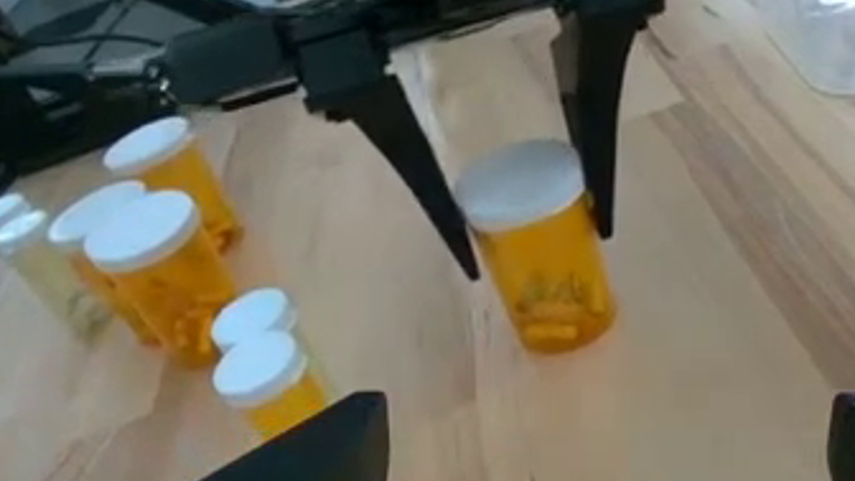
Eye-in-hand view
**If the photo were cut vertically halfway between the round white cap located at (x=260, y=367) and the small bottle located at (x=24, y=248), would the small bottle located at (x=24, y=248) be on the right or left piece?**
Left

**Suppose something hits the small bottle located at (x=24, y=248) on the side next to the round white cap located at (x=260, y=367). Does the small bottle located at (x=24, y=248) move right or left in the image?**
Left

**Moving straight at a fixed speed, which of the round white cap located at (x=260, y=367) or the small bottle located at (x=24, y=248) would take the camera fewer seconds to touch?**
The round white cap

